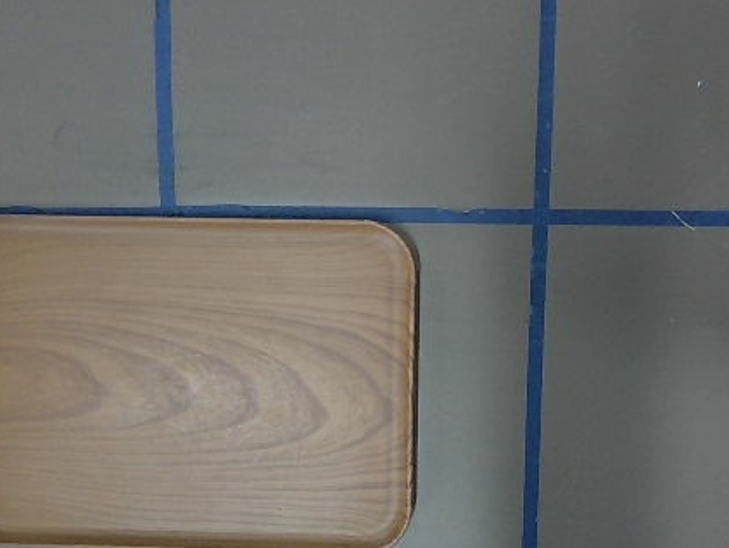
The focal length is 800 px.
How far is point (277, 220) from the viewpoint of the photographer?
52.0cm

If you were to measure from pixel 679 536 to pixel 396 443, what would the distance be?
0.662 ft

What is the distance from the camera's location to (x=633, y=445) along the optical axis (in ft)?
1.718

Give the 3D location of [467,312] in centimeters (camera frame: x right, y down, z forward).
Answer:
(6.8, 2.5, 52.4)

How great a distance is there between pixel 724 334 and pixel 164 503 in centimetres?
39.0

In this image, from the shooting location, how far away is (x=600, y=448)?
1.722 feet

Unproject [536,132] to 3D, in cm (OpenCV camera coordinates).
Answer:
(11.0, -9.0, 51.6)

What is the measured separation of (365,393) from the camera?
529 mm

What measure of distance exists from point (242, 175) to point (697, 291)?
0.998 ft

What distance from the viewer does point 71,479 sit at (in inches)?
21.36

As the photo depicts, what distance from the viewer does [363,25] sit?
51.8 centimetres

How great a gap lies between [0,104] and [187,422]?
239 millimetres

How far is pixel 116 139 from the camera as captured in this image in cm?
53.0

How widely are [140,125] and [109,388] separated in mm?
174

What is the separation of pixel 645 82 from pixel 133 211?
338mm

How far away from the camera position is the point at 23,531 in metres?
0.546

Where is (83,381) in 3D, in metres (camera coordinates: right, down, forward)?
(-0.188, 0.072, 0.538)

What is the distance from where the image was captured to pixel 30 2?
528 mm
